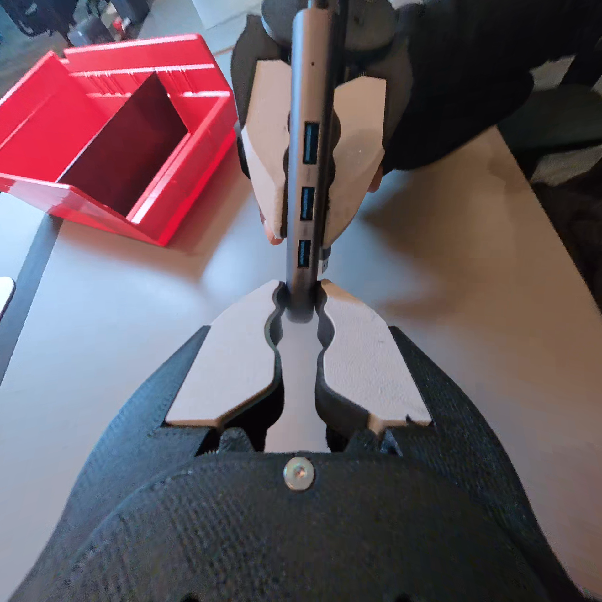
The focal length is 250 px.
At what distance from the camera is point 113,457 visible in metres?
0.06

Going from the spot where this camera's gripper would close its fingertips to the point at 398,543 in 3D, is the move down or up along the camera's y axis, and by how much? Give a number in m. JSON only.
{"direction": "down", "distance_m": 0.049}

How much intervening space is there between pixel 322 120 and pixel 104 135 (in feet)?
1.08

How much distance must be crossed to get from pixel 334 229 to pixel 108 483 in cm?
11.4

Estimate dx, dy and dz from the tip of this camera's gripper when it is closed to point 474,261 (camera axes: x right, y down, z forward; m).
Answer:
(0.142, -0.023, 0.063)

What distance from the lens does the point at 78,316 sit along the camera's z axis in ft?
0.96

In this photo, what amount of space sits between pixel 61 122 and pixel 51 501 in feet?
1.62

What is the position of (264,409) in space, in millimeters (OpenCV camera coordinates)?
(-10, 30, 70)

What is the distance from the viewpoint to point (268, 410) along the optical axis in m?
0.07

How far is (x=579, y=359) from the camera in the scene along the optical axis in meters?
0.17

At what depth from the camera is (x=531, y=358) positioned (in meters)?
0.17

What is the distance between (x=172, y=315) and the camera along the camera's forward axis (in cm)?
26.2

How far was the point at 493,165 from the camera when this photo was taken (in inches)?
9.29

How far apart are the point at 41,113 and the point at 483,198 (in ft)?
1.89

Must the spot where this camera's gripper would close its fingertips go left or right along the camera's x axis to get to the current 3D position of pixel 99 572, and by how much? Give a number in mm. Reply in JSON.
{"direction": "left", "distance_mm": 30}

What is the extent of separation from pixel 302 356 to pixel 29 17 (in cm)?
391.9

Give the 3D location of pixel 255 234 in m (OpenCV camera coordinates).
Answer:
(-0.050, -0.073, 0.276)

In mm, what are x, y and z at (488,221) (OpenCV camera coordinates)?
(161, -69, 217)

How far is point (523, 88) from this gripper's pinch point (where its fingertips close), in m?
0.30

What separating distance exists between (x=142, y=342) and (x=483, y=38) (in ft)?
1.32

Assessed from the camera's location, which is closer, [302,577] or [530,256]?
[302,577]

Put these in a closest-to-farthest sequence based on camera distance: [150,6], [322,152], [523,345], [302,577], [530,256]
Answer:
[302,577], [322,152], [523,345], [530,256], [150,6]

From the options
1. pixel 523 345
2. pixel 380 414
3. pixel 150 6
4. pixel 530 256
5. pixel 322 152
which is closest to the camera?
pixel 380 414

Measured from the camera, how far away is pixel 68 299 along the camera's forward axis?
308 millimetres

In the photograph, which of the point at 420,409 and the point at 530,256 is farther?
the point at 530,256

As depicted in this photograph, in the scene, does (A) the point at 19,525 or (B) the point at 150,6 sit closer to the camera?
(A) the point at 19,525

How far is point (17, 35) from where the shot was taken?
370.7 cm
